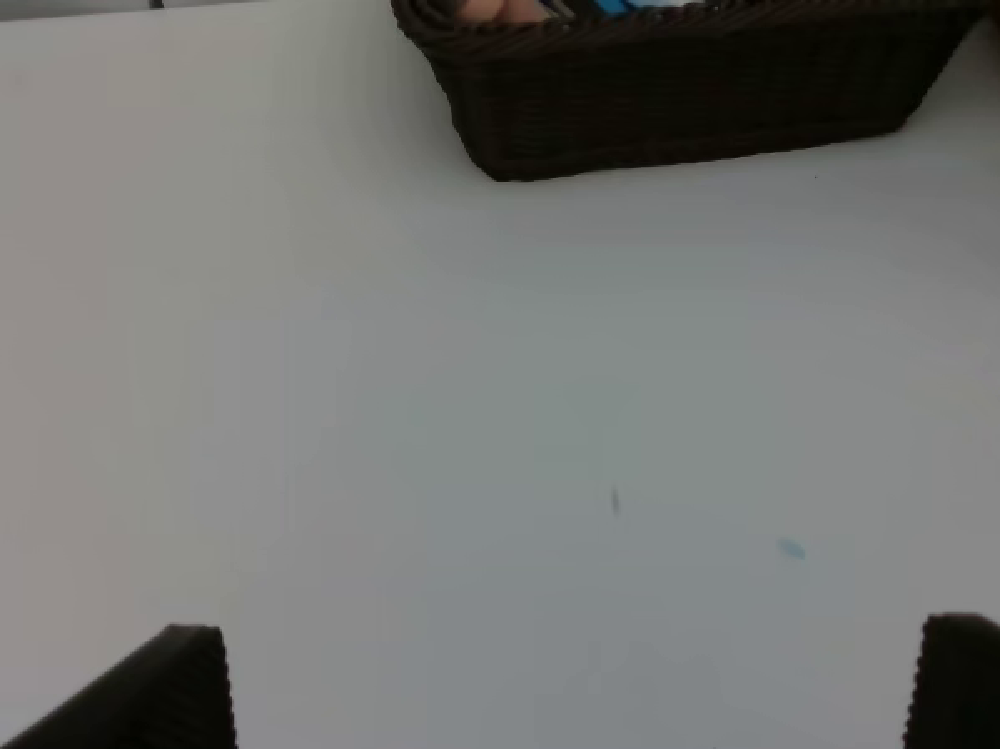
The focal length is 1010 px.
1. To center the dark brown basket at pixel (686, 100) on the gripper's axis, what sideways and vertical motion is required, in m? Just the number. Use signs: + is right and down.
(0.060, -0.025)
2. how far ahead along the gripper direction is the dark brown basket at pixel (686, 100)
(in m) Just the number.
0.349
